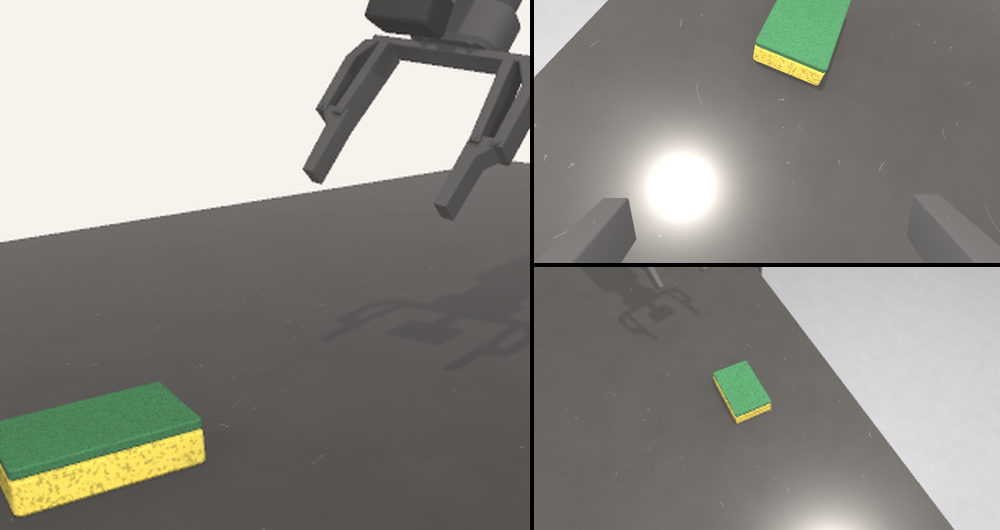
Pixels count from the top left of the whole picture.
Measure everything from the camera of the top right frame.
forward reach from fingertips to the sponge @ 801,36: 0.189 m
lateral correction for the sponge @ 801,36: Right
